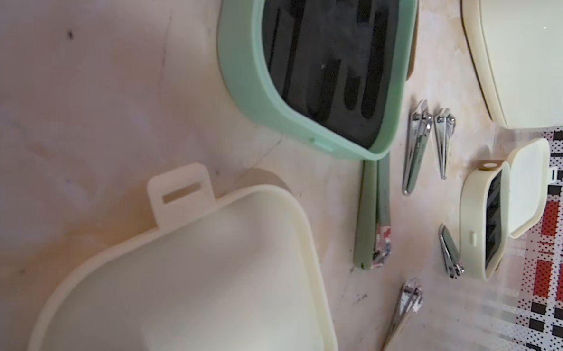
**Question:** How much distance lies between the spot at pixel (229, 323) and the spot at pixel (386, 144), point to point, in millimetres?
**Answer:** 112

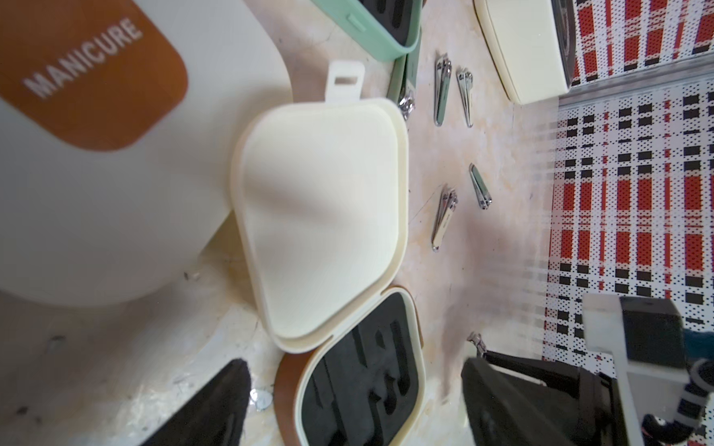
**Question:** How much distance lies between the spot at pixel (566, 40) and the spot at pixel (68, 191), point to point, in millimetres?
**Answer:** 460

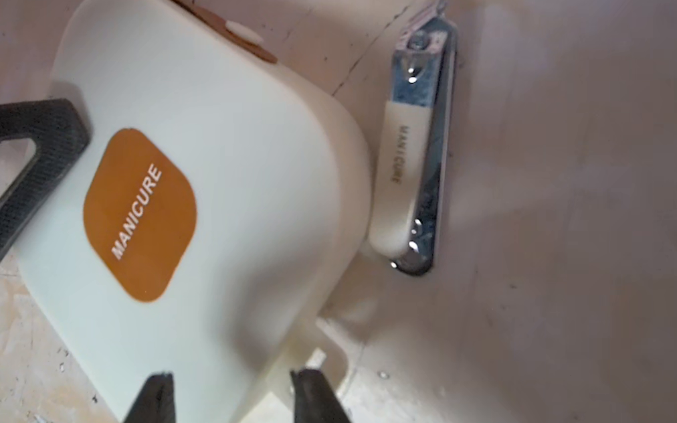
**Question:** How much distance lies between the spot at pixel (459, 29) and the spot at pixel (106, 222), point to point, in millimetres?
**Answer:** 108

